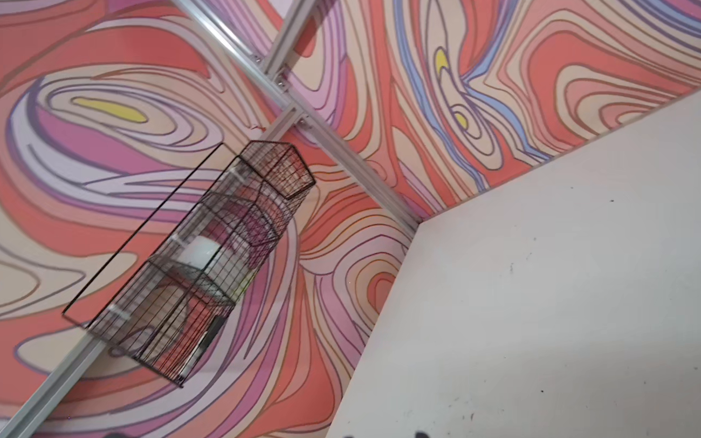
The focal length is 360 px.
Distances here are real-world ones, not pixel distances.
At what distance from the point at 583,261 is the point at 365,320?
470mm

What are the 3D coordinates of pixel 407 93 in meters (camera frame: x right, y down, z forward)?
(0.111, -0.219, 0.696)

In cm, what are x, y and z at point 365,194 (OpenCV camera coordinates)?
(3.8, -5.0, 87.2)

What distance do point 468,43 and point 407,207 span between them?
0.391m

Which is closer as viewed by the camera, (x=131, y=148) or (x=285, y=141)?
(x=131, y=148)

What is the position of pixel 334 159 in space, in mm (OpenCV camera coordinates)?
(-34, -123, 854)

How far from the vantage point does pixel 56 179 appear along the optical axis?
1.914 ft

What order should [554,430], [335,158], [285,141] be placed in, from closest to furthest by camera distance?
1. [554,430]
2. [285,141]
3. [335,158]

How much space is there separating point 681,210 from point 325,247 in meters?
0.587

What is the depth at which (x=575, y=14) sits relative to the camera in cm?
48.4

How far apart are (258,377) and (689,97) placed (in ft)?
2.440

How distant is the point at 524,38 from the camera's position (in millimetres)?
536

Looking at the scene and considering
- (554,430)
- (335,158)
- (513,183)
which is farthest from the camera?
(335,158)

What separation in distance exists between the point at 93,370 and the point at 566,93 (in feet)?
2.616

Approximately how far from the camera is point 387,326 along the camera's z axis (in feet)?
2.209

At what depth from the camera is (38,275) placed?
1.761 feet

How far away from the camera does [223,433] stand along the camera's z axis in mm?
588

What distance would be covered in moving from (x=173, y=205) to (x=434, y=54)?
0.502m

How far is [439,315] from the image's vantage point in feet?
1.831

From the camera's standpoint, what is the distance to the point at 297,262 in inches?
29.06

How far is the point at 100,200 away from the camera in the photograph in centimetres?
60.3

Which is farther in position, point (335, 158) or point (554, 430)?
point (335, 158)

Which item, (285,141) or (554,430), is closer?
(554,430)
